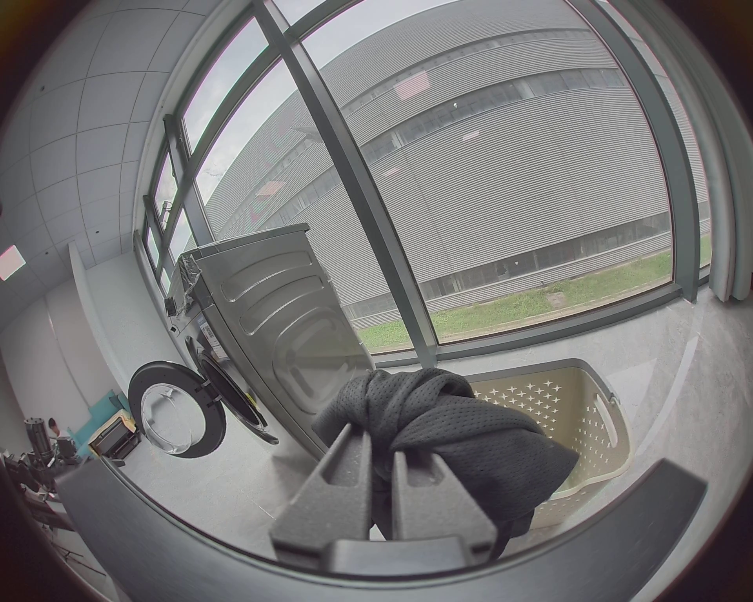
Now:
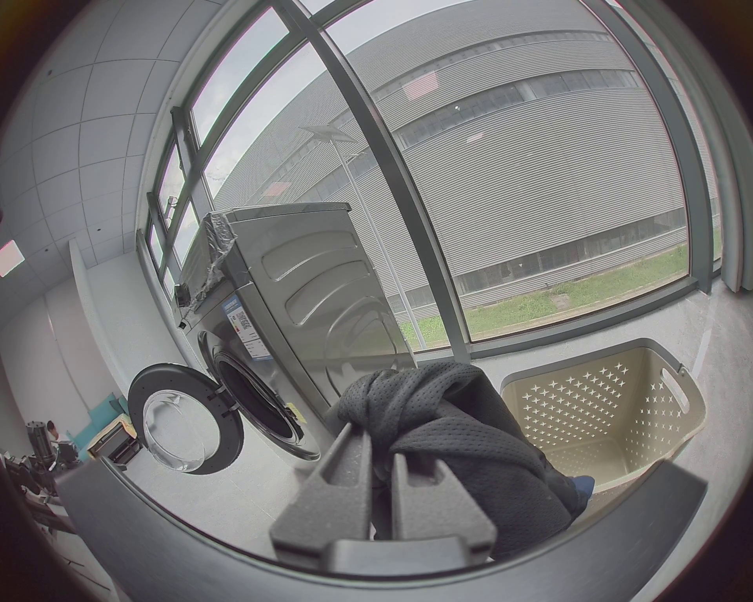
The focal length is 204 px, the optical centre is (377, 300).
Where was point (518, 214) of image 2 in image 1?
[480, 223]
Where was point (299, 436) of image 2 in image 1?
[263, 423]
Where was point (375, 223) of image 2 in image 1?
[346, 232]
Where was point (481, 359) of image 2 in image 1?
[446, 360]
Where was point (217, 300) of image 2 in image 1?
[193, 315]
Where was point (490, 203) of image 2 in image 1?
[452, 213]
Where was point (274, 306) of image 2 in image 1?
[231, 321]
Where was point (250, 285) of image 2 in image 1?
[212, 306]
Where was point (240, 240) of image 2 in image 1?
[204, 273]
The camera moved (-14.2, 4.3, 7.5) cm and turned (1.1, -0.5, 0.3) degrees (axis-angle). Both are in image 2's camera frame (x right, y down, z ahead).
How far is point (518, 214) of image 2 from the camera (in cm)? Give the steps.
Same point in image 1: (480, 223)
Lens distortion: too large to triangulate
Depth ≈ 70.4 cm
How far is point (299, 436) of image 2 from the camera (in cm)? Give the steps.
Same point in image 1: (263, 423)
Lens distortion: too large to triangulate
Depth ≈ 42.0 cm
